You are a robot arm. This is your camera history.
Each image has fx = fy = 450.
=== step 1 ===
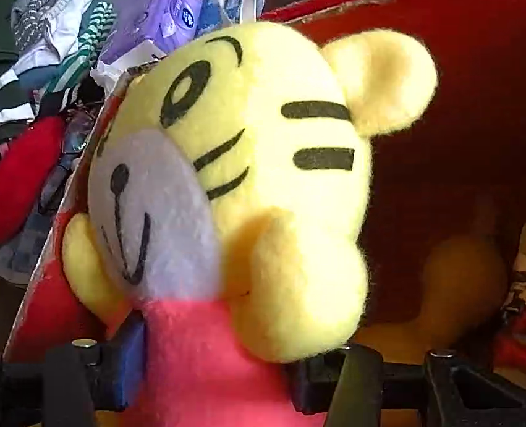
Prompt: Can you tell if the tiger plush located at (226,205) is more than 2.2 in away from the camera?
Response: Yep

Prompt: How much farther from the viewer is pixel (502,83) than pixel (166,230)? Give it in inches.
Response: About 1.2 in

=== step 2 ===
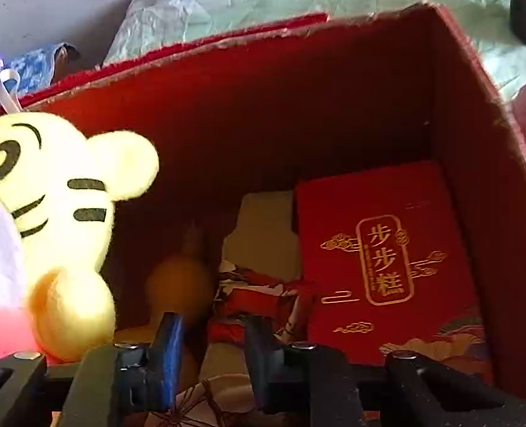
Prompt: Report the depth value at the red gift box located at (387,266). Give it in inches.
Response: About 8.4 in

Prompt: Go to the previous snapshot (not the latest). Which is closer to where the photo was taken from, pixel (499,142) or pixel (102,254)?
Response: Pixel (102,254)

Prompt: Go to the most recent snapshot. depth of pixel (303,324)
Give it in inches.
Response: About 8.0 in

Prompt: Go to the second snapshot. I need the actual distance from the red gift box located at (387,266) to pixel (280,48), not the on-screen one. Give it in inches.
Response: About 4.4 in

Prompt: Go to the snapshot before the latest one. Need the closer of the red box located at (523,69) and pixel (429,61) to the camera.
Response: Pixel (429,61)

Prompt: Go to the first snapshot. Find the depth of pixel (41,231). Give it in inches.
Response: About 18.3 in

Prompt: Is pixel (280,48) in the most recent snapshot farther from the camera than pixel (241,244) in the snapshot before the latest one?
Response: Yep

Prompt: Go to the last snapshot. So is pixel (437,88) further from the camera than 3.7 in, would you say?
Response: Yep

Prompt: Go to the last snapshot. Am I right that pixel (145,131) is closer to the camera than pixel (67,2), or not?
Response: Yep

